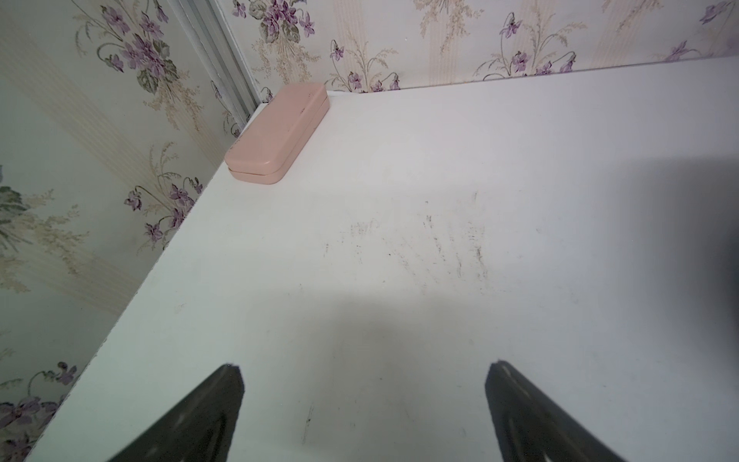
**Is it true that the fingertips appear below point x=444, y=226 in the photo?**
Yes.

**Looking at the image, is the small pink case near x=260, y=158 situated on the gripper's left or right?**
Should be left.

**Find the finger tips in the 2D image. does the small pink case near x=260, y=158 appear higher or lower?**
The small pink case near x=260, y=158 is higher in the 2D image.

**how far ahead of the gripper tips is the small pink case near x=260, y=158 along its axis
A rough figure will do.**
The small pink case near x=260, y=158: 0.22 meters.

